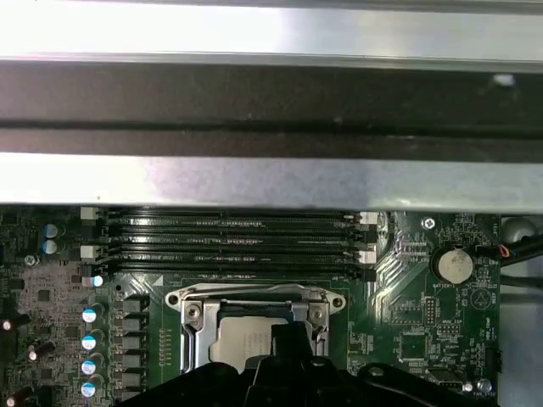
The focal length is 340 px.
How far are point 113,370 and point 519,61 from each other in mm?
322

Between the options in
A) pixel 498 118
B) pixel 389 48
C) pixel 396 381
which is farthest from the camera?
pixel 389 48

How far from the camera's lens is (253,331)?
185 millimetres

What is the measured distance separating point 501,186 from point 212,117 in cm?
3.9

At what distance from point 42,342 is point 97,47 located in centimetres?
18.4

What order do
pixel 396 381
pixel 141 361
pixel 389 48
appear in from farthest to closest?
pixel 389 48, pixel 141 361, pixel 396 381

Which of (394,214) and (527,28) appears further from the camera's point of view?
(527,28)

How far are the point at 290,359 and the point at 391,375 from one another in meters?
0.03

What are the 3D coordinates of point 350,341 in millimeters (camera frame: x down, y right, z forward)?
(78, 47, 194)

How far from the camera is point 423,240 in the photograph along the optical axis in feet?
0.64

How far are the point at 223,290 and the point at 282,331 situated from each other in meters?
0.07

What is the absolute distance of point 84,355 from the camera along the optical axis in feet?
0.63

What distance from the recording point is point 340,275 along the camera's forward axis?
0.625 ft

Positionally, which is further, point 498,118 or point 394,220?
point 394,220

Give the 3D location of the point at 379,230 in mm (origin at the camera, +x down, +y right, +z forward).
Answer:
(13, 63, 194)

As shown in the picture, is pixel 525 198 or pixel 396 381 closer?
pixel 525 198

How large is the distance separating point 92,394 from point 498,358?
231 millimetres

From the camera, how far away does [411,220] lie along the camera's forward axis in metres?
0.19

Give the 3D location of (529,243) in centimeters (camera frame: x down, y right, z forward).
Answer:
(2.2, 15.8, 20.3)

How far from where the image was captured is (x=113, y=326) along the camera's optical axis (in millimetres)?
192

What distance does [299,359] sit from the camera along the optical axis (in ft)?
0.39

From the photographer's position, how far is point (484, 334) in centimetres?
19.5

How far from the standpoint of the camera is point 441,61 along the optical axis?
8.68 inches
